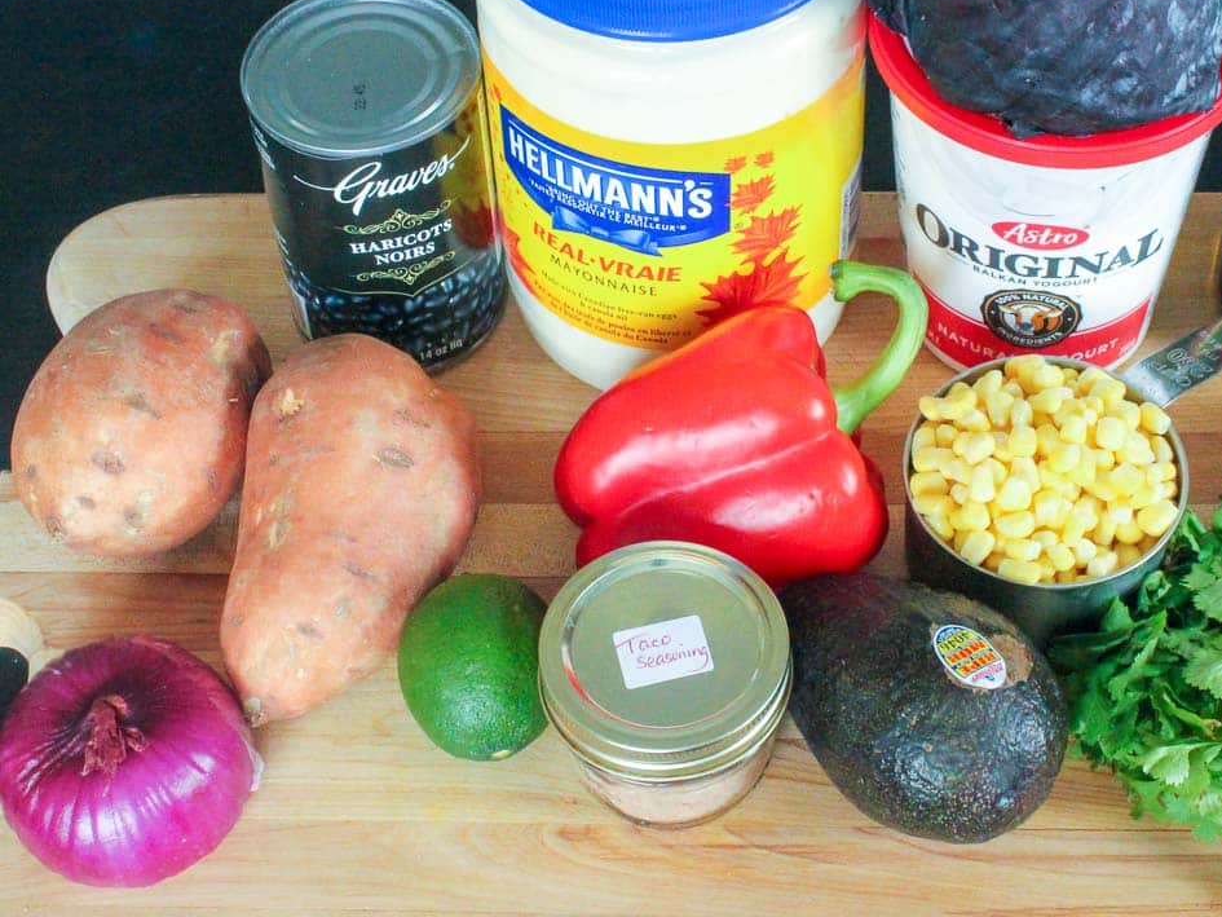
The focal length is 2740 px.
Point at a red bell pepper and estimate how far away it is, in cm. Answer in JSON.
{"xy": [742, 442], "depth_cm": 88.4}
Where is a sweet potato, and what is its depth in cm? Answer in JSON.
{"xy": [342, 519], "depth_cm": 85.9}
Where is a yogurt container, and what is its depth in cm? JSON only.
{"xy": [1042, 214], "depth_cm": 88.3}
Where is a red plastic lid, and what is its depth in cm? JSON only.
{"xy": [1054, 144], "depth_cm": 85.5}
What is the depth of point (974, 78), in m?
0.838
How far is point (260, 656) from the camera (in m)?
0.847
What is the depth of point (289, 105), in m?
0.881
